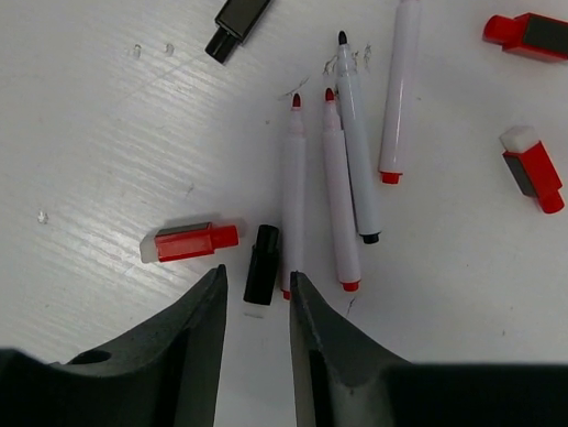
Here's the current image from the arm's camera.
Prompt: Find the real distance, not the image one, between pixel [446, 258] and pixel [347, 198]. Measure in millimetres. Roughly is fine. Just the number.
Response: 58

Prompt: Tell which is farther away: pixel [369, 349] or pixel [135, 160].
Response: pixel [135, 160]

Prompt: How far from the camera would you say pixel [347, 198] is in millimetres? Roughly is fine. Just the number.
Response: 186

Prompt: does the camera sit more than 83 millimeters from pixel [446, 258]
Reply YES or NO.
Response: YES

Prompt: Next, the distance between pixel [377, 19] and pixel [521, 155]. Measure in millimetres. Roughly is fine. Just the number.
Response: 83

